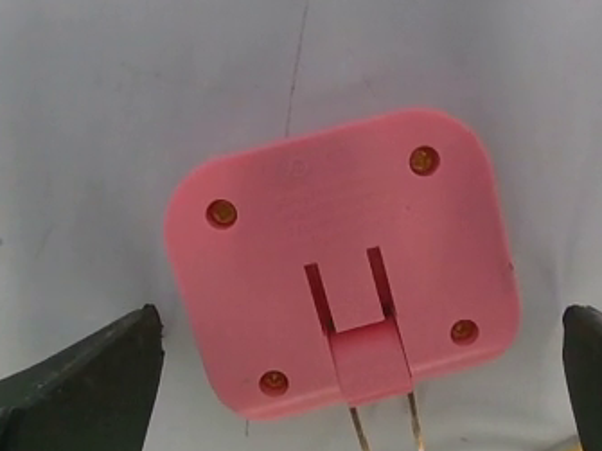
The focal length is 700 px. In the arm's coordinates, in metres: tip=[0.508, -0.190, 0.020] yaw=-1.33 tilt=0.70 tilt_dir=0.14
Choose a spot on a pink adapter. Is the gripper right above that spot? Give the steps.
Pink adapter: at (338, 256)
Going straight down, the gripper lands at: (358, 322)
Error right in the image ≈ -0.004 m
Error up in the image ≈ 0.016 m
Image right, in the arm's axes = (cos(yaw), sin(yaw)) = (cos(-1.33), sin(-1.33)) = (0.238, -0.971)
Image up, in the arm's axes = (-sin(yaw), cos(yaw)) = (0.971, 0.238)
Move = error right × image right + error up × image up = -0.004 × (0.238, -0.971) + 0.016 × (0.971, 0.238) = (0.015, 0.008) m
New position = tip + move = (0.508, -0.190) + (0.015, 0.008) = (0.523, -0.182) m
Distance to move = √(0.015² + 0.008²) = 0.017 m
Lined up (within 0.02 m)? 0.017 < 0.02, so yes
